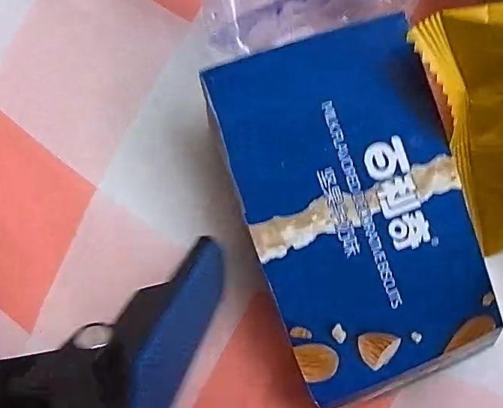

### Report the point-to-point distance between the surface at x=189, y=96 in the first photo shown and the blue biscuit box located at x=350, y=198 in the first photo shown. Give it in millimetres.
56 mm or so.

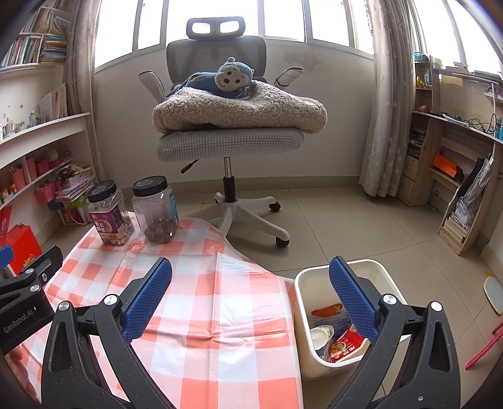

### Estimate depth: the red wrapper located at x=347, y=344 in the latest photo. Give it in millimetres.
The red wrapper located at x=347, y=344 in the latest photo sits about 341 mm away.

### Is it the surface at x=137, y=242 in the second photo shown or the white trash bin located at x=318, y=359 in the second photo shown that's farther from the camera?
My answer is the surface at x=137, y=242 in the second photo shown.

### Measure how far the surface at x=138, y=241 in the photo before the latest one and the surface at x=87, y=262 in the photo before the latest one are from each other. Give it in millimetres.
I get 19 mm.

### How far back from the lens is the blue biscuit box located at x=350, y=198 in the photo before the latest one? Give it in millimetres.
The camera is 108 mm from the blue biscuit box located at x=350, y=198 in the photo before the latest one.

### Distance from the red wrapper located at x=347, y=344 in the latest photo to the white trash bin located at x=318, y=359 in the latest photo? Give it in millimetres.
Around 218 mm.

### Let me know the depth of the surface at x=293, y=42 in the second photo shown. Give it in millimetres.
918 mm or so.

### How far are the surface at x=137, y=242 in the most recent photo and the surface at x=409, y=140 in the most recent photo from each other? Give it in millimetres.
The distance is about 1650 mm.

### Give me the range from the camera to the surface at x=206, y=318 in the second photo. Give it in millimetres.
About 289 mm.

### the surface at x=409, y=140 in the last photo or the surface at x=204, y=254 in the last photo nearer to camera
The surface at x=204, y=254 in the last photo, by the look of it.

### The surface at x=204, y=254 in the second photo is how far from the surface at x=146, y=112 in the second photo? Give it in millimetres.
Around 1137 mm.

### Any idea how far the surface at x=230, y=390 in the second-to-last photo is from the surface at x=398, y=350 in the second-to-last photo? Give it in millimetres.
Around 55 mm.

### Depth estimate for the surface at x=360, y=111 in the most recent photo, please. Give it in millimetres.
1153 mm from the camera.

